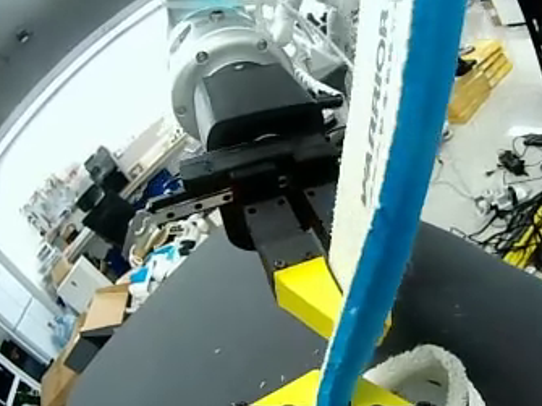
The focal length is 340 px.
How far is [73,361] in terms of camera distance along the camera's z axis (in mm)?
1181

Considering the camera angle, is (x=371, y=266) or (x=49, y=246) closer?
(x=371, y=266)

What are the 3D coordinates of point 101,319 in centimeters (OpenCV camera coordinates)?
(-74.1, 45.5, 126.5)

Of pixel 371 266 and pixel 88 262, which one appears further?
pixel 88 262

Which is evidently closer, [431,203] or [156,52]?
[431,203]

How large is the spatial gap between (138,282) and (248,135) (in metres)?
1.346

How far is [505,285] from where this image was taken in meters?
0.196

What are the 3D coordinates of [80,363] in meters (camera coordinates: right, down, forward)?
(-0.857, 0.633, 1.189)

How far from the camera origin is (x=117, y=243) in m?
3.378

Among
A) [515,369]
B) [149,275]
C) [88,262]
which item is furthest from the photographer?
[88,262]

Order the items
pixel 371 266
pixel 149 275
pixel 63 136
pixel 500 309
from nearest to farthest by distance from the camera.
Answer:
pixel 371 266
pixel 500 309
pixel 149 275
pixel 63 136

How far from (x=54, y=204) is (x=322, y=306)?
5138 mm

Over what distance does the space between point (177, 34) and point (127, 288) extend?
56.68 inches

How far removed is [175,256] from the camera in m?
1.292

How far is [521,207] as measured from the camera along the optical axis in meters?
1.069

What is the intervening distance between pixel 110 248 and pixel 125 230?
41.51 inches

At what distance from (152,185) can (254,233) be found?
4.176 metres

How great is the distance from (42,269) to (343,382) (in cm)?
508.3

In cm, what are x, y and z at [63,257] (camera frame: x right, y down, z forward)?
(-268.5, 58.3, 376.4)

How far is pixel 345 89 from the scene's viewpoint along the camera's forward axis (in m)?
1.339

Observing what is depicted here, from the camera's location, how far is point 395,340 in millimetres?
226

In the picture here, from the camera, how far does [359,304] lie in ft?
0.201

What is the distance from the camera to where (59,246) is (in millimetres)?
4243
